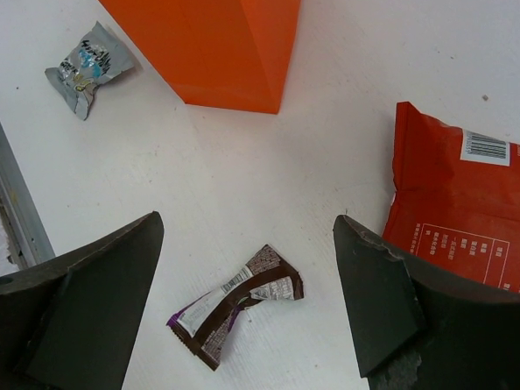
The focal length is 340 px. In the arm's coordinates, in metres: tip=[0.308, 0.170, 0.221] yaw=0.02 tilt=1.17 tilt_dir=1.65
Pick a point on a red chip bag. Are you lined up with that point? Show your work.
Red chip bag: at (467, 207)
Spot straight below the gripper: (280, 256)
Error right in the picture ≈ 0.144 m
Error up in the picture ≈ 0.029 m
Picture right, in the arm's axes = (cos(yaw), sin(yaw)) = (cos(0.02), sin(0.02)) = (1.000, 0.020)
Picture up, in the arm's axes = (-sin(yaw), cos(yaw)) = (-0.020, 1.000)
Move = error right × picture right + error up × picture up = 0.144 × (1.000, 0.020) + 0.029 × (-0.020, 1.000) = (0.143, 0.032) m
Target = tip + move = (0.308, 0.170) + (0.143, 0.032) = (0.451, 0.202) m
Length of the move = √(0.143² + 0.032²) = 0.147 m
Lined up (within 0.02 m)? 0.147 ≥ 0.02, so no
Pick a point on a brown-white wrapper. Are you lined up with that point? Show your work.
Brown-white wrapper: at (240, 306)
Spot straight below the gripper: (280, 256)
Error right in the picture ≈ -0.037 m
Error up in the picture ≈ -0.046 m
Picture right, in the arm's axes = (cos(yaw), sin(yaw)) = (cos(0.02), sin(0.02)) = (1.000, 0.020)
Picture up, in the arm's axes = (-sin(yaw), cos(yaw)) = (-0.020, 1.000)
Move = error right × picture right + error up × picture up = -0.037 × (1.000, 0.020) + (-0.046) × (-0.020, 1.000) = (-0.036, -0.047) m
Target = tip + move = (0.308, 0.170) + (-0.036, -0.047) = (0.272, 0.123) m
Length of the move = √((-0.036)² + (-0.047)²) = 0.059 m
Lined up (within 0.02 m)? 0.059 ≥ 0.02, so no
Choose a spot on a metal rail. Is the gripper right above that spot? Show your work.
Metal rail: at (12, 210)
Spot straight below the gripper: (280, 256)
Error right in the picture ≈ -0.323 m
Error up in the picture ≈ 0.055 m
Picture right, in the arm's axes = (cos(yaw), sin(yaw)) = (cos(0.02), sin(0.02)) = (1.000, 0.020)
Picture up, in the arm's axes = (-sin(yaw), cos(yaw)) = (-0.020, 1.000)
Move = error right × picture right + error up × picture up = -0.323 × (1.000, 0.020) + 0.055 × (-0.020, 1.000) = (-0.324, 0.049) m
Target = tip + move = (0.308, 0.170) + (-0.324, 0.049) = (-0.016, 0.219) m
Length of the move = √((-0.324)² + 0.049²) = 0.328 m
Lined up (within 0.02 m)? 0.328 ≥ 0.02, so no
